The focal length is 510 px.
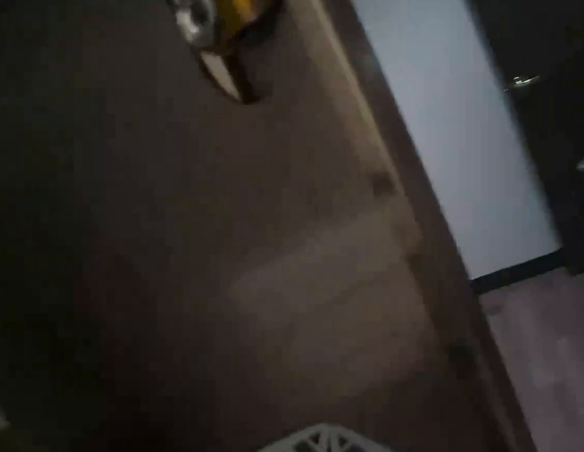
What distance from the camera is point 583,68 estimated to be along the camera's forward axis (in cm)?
256.1

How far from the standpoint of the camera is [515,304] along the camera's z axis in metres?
2.712

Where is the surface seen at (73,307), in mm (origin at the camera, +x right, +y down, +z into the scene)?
(-177, 63, 401)

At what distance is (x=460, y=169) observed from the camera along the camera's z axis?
2.919 meters

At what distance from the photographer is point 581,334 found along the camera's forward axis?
2117 mm

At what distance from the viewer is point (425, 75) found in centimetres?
286.1

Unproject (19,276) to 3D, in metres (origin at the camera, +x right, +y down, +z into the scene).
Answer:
(-0.208, 0.035, 0.380)

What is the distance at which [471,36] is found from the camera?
8.956 feet

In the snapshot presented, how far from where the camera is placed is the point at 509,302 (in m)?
2.772

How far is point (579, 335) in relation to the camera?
212.4 centimetres

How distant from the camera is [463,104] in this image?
2.826 m
